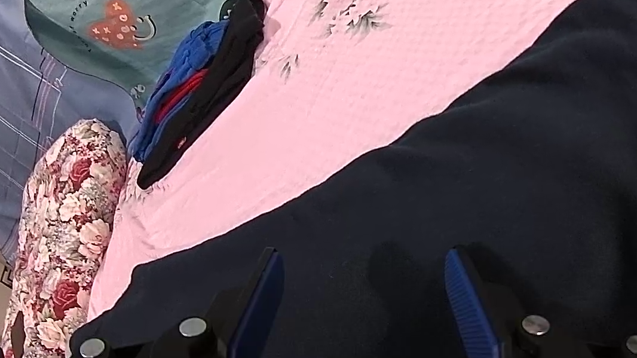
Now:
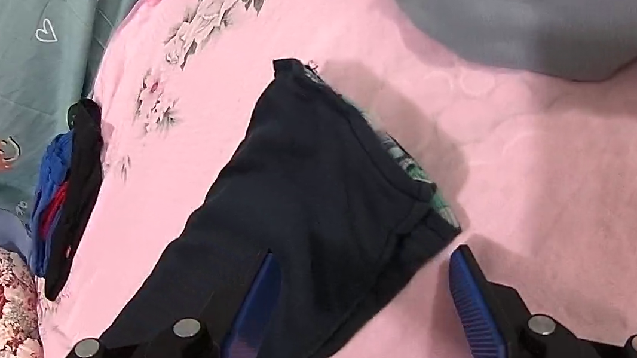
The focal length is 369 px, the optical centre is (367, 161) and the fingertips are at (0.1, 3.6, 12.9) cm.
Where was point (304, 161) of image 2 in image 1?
out of view
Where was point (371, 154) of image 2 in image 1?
out of view
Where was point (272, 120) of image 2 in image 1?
[609, 29]
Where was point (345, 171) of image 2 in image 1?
out of view
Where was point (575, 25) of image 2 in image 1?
out of view
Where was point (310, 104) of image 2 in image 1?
out of view
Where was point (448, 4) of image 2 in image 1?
out of view
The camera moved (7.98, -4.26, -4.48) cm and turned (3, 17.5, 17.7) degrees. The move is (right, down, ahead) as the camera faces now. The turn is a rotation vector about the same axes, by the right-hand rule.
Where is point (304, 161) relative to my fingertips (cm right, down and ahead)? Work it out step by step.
Same point in image 1: out of view, so can't triangulate
Depth ≈ 15.6 cm
Right of the camera = (x − centre x) × depth ÷ focal length = (304 − 367) × 15.6 ÷ 369 = -2.7 cm
Down from the camera = (y − centre y) × depth ÷ focal length = (161 − 161) × 15.6 ÷ 369 = 0.0 cm
From the fingertips = (right, down, depth) − fingertips = (-2.7, 0.0, 15.6) − (0.1, 3.6, 12.9) = (-2.8, -3.6, 2.7) cm
Is that point where the fingertips would close? no
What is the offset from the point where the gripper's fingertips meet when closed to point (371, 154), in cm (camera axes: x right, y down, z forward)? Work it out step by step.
Same point in image 1: out of view, so can't triangulate
Depth ≈ 12.7 cm
Right of the camera = (x − centre x) × depth ÷ focal length = (371 − 367) × 12.7 ÷ 369 = 0.1 cm
Down from the camera = (y − centre y) × depth ÷ focal length = (154 − 161) × 12.7 ÷ 369 = -0.2 cm
From the fingertips = (right, down, depth) − fingertips = (0.1, -0.2, 12.7) − (0.1, 3.6, 12.9) = (0.0, -3.8, -0.2) cm
Is that point where the fingertips would close? no
